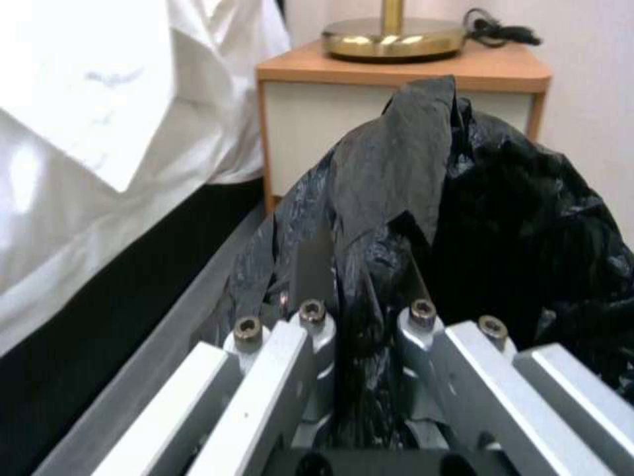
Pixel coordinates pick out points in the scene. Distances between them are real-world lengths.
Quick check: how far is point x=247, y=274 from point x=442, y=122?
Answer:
98 millimeters or so.
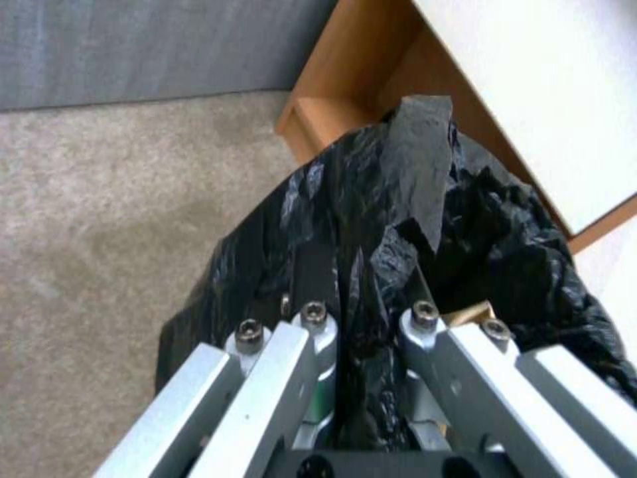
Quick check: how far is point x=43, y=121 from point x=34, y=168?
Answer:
47 millimeters or so.
